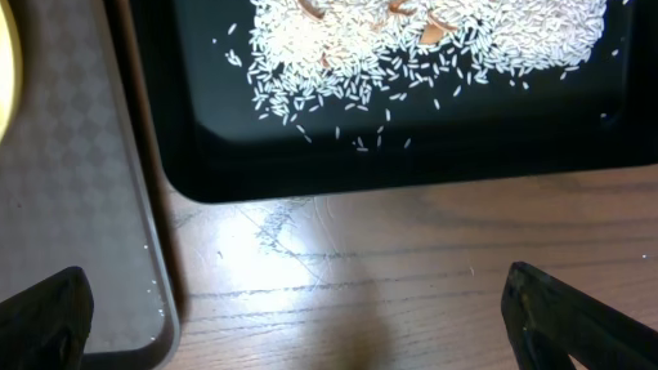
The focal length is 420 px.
Prompt: How far does the hand need to go straight ahead to be even with the black tray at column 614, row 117?
Response: 155mm

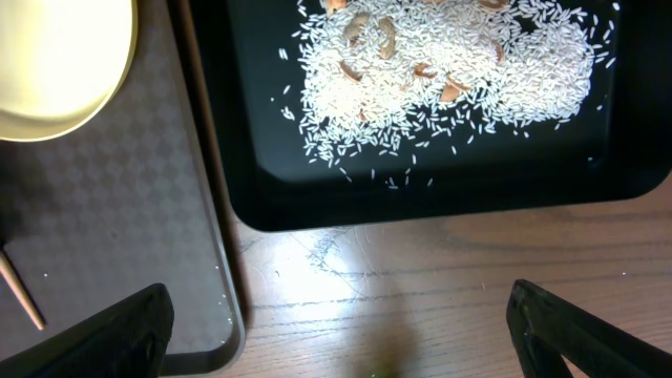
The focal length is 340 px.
Prompt: How far does the hand need to go straight ahead to be even with the black tray at column 601, row 161?
Response: 154mm

